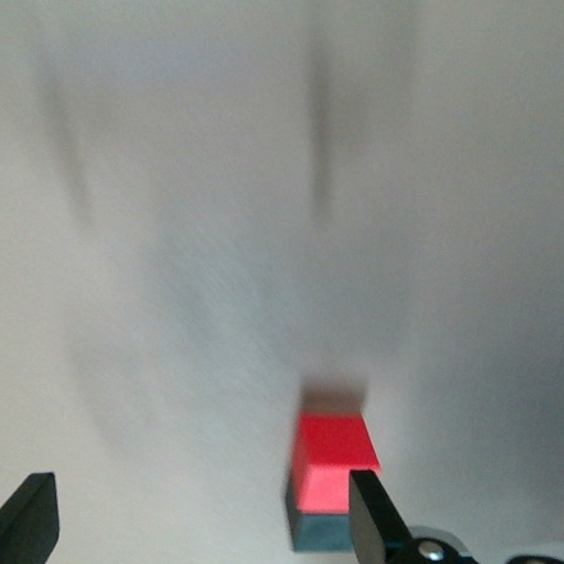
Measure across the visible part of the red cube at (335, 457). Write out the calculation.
True size ~ 4.7 cm
Edges: (335, 415), (335, 513)
Size in pixels = 513 - 415 = 98 px
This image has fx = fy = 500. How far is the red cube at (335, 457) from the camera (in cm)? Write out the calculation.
Distance from the camera = focal length * true size / size in pixels = 500 * 4.7 / 98 = 24.0 cm
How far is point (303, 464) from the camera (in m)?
0.24
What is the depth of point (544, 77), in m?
0.18
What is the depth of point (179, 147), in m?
0.18
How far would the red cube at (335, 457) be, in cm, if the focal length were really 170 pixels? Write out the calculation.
Distance from the camera = focal length * true size / size in pixels = 170 * 4.7 / 98 = 8.2 cm
